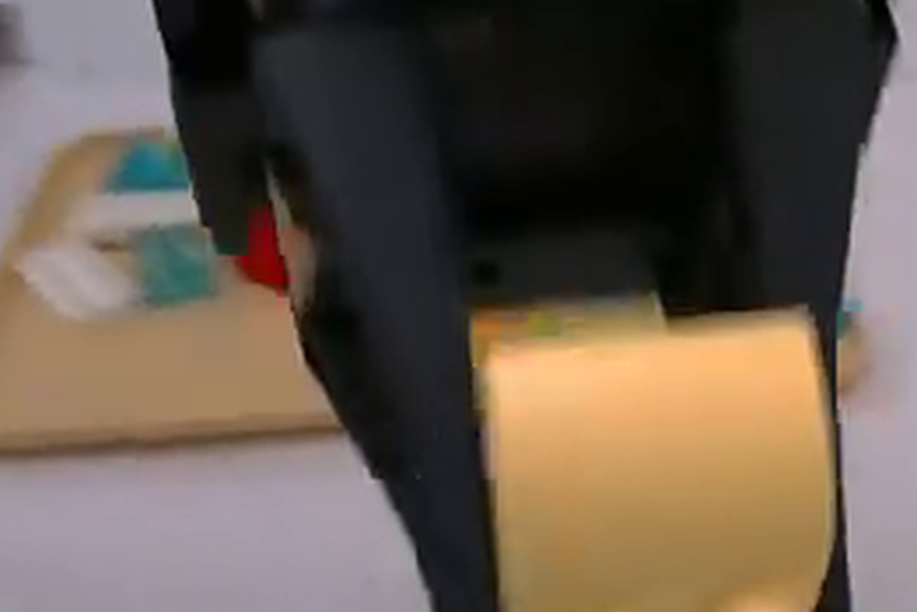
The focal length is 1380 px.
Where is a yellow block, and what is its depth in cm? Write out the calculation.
Location: (659, 512)
Edge pixels: (500, 540), (835, 512)
Span in the image = sqrt((835 - 500)**2 + (540 - 512)**2) = 336 px
Physical span ~ 3.1 cm
Depth = focal length * physical span / span in the image = 1380 * 3.1 / 336 = 12.7 cm
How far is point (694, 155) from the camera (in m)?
0.182
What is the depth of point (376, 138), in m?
0.154
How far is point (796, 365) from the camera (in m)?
0.131
